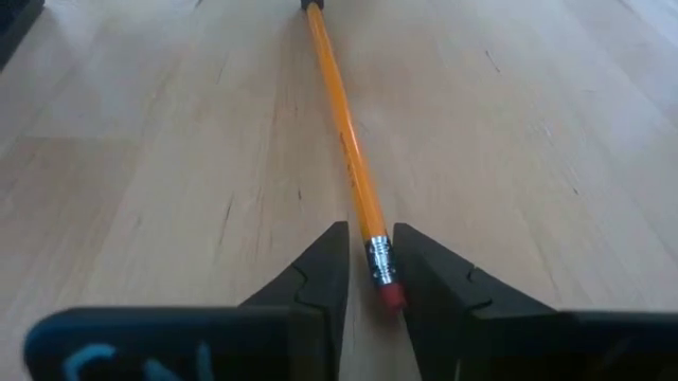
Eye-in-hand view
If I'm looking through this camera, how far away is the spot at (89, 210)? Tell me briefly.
That's 11.4 cm.

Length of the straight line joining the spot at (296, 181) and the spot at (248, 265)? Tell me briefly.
Roughly 3.6 cm in a straight line.

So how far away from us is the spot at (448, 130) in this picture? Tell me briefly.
Its depth is about 15.0 cm.

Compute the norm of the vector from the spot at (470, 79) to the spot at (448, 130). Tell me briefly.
approx 4.2 cm

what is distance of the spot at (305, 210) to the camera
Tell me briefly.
It's about 12.1 cm away.

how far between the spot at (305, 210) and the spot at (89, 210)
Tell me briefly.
Roughly 7.2 cm in a straight line.

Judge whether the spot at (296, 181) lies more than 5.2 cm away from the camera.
Yes.

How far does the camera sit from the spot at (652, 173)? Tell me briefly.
I'd estimate 13.9 cm.

